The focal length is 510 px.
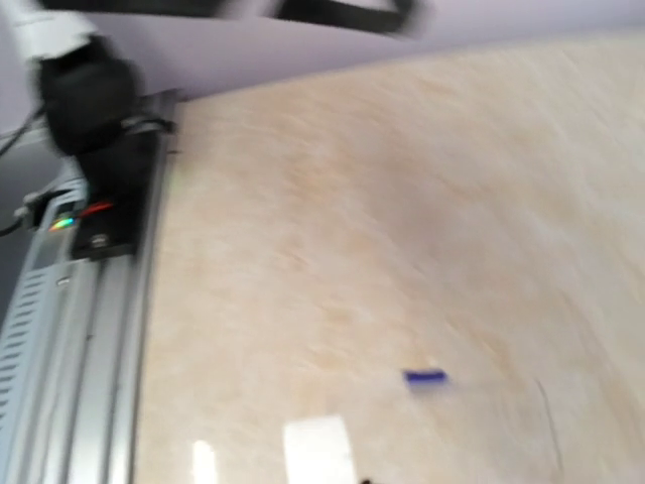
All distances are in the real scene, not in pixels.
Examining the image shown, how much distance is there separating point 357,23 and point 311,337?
0.683 ft

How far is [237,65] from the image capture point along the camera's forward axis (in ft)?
2.163

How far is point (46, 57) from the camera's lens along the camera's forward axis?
382 mm

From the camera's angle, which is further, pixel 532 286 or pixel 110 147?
pixel 110 147

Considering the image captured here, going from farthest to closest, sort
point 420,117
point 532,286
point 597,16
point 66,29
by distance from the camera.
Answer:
point 597,16, point 420,117, point 66,29, point 532,286

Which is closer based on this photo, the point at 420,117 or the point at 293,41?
the point at 420,117

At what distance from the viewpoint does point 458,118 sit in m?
0.514

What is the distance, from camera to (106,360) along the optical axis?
0.349 m

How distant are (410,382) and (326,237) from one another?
0.484ft

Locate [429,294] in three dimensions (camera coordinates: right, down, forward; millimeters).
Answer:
(78, 37, 353)

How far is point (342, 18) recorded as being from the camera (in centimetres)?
20.7

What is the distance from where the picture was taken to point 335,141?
20.19 inches

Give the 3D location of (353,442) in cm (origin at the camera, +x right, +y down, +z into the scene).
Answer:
(2.1, 11.4, 28.3)

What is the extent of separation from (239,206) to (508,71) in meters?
0.367

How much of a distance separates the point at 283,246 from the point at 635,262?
0.270 m

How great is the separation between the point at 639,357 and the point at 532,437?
93 millimetres

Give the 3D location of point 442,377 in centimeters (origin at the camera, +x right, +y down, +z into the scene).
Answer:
(7.6, 8.2, 30.1)

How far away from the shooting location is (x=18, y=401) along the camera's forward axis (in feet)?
1.083

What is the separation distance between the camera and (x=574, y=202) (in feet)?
1.308

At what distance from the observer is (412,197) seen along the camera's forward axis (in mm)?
433

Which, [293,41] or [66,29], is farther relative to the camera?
[293,41]

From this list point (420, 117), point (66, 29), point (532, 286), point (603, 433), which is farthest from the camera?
point (420, 117)

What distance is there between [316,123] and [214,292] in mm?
242
